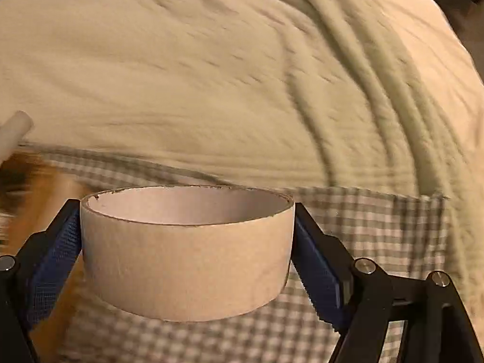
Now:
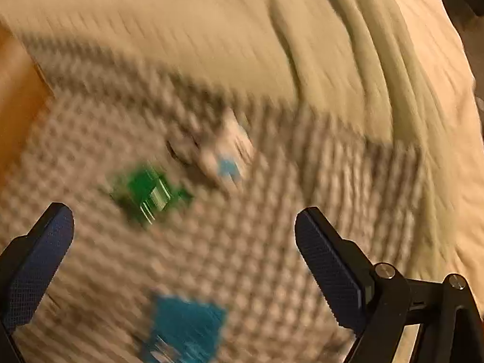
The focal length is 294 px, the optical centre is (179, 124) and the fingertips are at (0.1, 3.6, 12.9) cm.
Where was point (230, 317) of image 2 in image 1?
out of view
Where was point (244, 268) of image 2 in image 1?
[299, 333]
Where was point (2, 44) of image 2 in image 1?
[54, 183]
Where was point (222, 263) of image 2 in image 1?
[280, 333]
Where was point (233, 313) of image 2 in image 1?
out of view
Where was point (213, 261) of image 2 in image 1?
[272, 333]
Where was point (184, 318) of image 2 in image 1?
out of view
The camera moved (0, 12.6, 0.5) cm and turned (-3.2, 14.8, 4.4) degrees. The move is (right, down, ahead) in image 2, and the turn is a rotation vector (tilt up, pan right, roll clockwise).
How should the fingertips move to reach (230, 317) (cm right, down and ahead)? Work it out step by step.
Match in image 1: out of view, so can't triangulate
Estimated depth ≈ 22.4 cm
Right of the camera ≈ 4.6 cm
Down from the camera ≈ 17.7 cm
Offset = (right, down, depth) − fingertips = (4.6, 17.7, 22.4) − (0.1, 3.6, 12.9) = (4.5, 14.1, 9.5) cm
Would the fingertips close on that exact spot? no
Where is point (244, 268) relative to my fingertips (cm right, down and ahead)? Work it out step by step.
Match in image 1: (299, 333)
Lens distortion: too large to triangulate
Estimated depth ≈ 24.6 cm
Right of the camera ≈ 6.0 cm
Down from the camera ≈ 13.4 cm
Offset = (right, down, depth) − fingertips = (6.0, 13.4, 24.6) − (0.1, 3.6, 12.9) = (5.9, 9.8, 11.7) cm
Would the fingertips close on that exact spot? no
